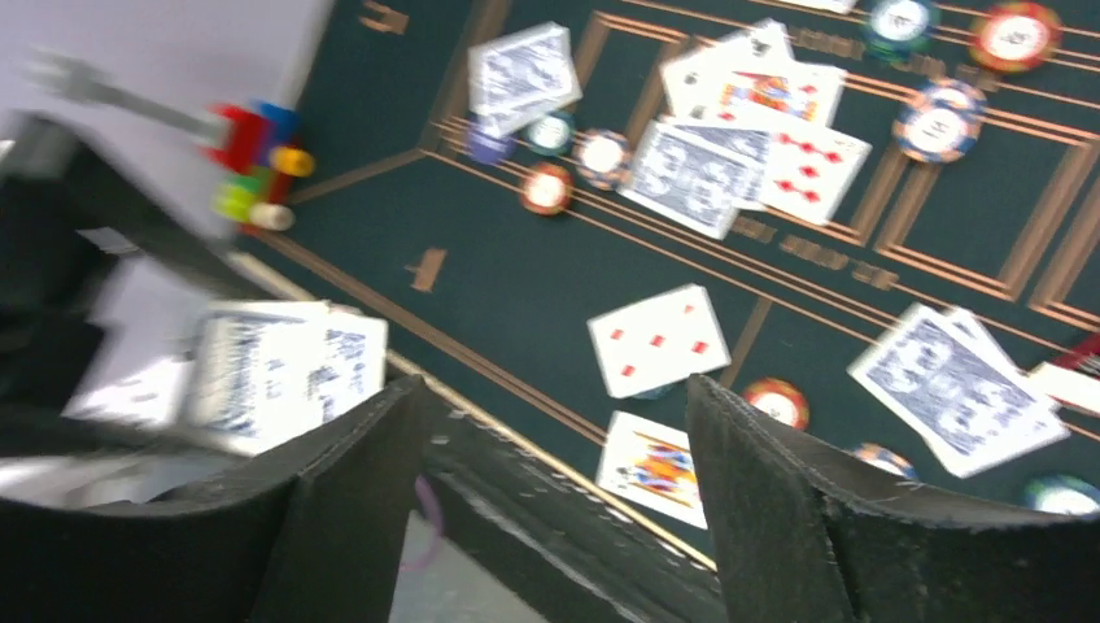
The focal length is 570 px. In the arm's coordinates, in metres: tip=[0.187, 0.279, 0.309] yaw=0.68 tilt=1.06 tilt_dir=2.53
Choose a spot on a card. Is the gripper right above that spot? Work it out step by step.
Card: at (647, 467)
Going straight down, the gripper lands at: (738, 418)
Gap right in the picture ≈ -0.069 m
Gap up in the picture ≈ -0.036 m
Picture right, in the arm's axes = (cos(yaw), sin(yaw)) = (cos(0.68), sin(0.68)) = (0.778, 0.629)
Picture up, in the arm's axes = (-sin(yaw), cos(yaw)) = (-0.629, 0.778)
Move = gap right × picture right + gap up × picture up = -0.069 × (0.778, 0.629) + (-0.036) × (-0.629, 0.778) = (-0.031, -0.071) m
Goal = tip + move = (0.187, 0.279) + (-0.031, -0.071) = (0.156, 0.208) m
Length of the move = √((-0.031)² + (-0.071)²) = 0.077 m
Lined up (within 0.02 m)? 0.077 ≥ 0.02, so no
